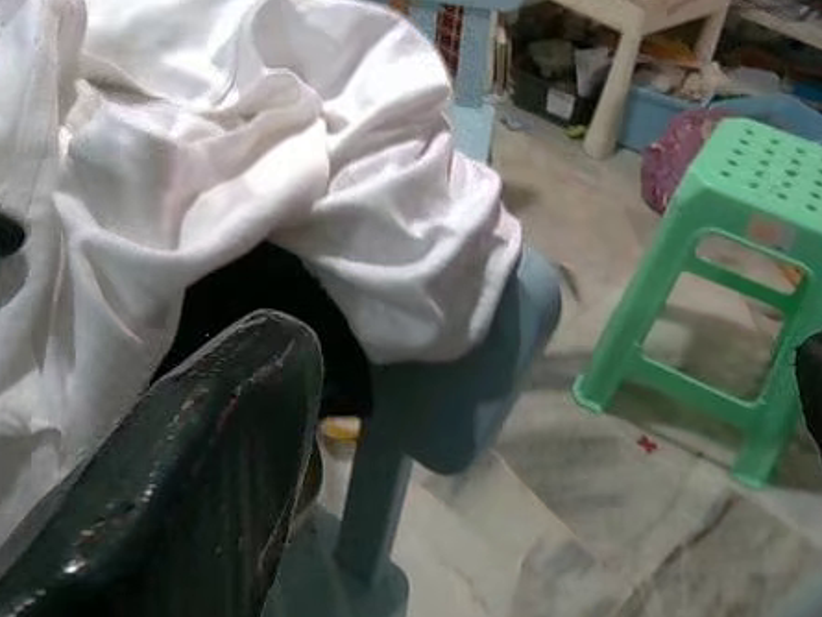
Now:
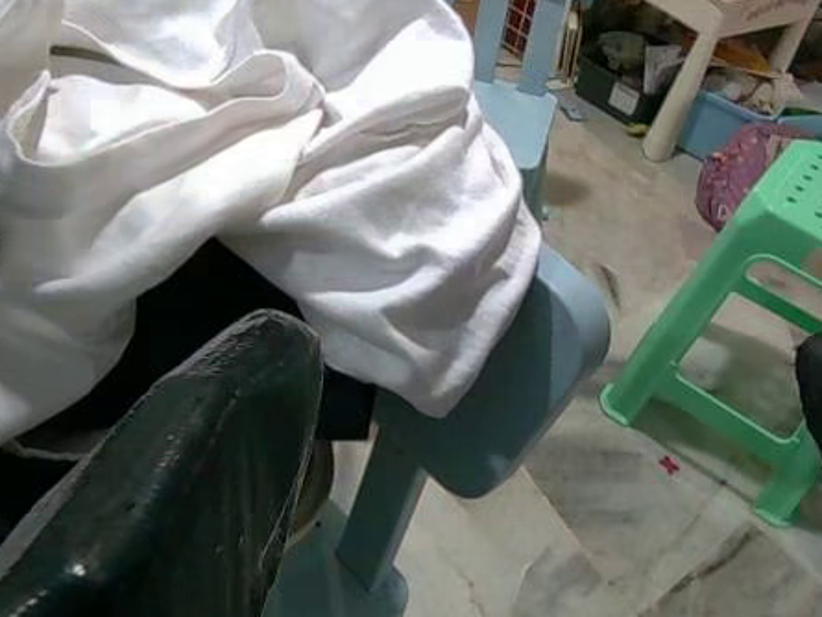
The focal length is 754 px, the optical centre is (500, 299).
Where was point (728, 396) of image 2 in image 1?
[695, 371]
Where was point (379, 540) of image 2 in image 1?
[374, 535]
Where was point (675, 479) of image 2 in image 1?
[653, 457]
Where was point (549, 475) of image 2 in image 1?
[533, 469]
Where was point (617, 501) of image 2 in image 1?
[601, 485]
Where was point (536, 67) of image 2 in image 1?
[470, 83]
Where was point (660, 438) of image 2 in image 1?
[635, 420]
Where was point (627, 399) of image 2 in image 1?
[598, 387]
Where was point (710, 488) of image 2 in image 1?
[688, 461]
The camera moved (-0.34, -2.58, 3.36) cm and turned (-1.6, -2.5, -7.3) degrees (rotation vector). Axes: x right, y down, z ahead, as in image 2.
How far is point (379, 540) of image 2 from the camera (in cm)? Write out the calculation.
In image 1: (374, 535)
Lens distortion: small
With the camera's turn undone = (374, 535) rotated by (1.6, 2.5, 7.3) degrees = (381, 495)
Parallax in y = 495 − 540 = -45 px
Pixels from centre = 495 − 299 = 196 px
Depth = (focal length × move down − pixels from centre × move ahead) / parallax = (754 × (-2.58) − 196 × 3.36) / (-45) = (-1945.32 − 658.56) / (-45) = -2603.88 / (-45) = 57.9 cm
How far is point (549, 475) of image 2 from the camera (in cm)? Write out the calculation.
In image 1: (533, 469)
Lens distortion: small
With the camera's turn undone = (533, 469) rotated by (1.6, 2.5, 7.3) degrees = (545, 452)
Parallax in y = 452 − 475 = -23 px
Pixels from centre = 452 − 299 = 153 px
Depth = (focal length × move down − pixels from centre × move ahead) / parallax = (754 × (-2.58) − 153 × 3.36) / (-23) = (-1945.32 − 514.08) / (-23) = -2459.4 / (-23) = 106.9 cm
